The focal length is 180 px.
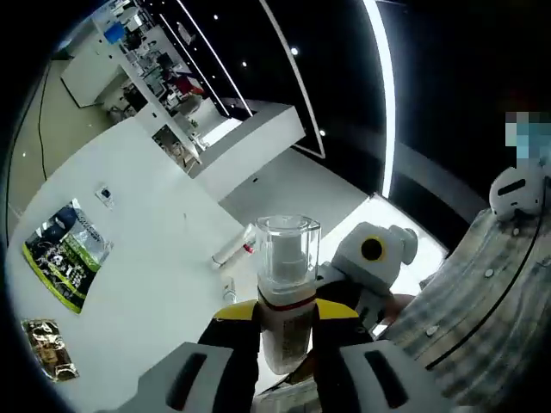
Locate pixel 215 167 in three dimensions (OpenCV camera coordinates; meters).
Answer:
(-1.070, -0.800, 2.656)

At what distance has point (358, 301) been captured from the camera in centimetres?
15.1

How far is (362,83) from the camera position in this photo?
1.72 metres

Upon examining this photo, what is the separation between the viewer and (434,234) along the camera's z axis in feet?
7.52

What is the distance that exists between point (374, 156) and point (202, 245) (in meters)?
2.88

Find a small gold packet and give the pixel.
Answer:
(48, 348)

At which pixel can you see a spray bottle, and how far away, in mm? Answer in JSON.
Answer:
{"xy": [285, 288], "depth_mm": 85}

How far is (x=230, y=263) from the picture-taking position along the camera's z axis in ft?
1.74

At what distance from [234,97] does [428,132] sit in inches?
212.36

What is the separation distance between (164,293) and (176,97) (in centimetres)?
479.3

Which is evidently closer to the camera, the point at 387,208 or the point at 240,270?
the point at 240,270

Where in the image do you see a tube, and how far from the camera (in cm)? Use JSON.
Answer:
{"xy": [234, 249], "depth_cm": 49.8}

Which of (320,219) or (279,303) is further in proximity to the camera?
(320,219)

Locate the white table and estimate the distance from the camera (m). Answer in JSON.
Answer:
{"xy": [146, 258], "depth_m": 0.272}

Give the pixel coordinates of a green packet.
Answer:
(65, 262)

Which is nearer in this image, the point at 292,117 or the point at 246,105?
the point at 292,117

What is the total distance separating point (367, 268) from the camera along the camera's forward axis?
0.16 meters

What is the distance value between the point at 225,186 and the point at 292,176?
4.533ft

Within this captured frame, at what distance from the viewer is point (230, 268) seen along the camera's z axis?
53.8 centimetres

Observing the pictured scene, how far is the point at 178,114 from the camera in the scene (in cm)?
250.8

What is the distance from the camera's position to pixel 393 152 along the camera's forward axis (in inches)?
68.97

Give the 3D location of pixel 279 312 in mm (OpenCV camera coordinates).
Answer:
(-2, 50, 86)
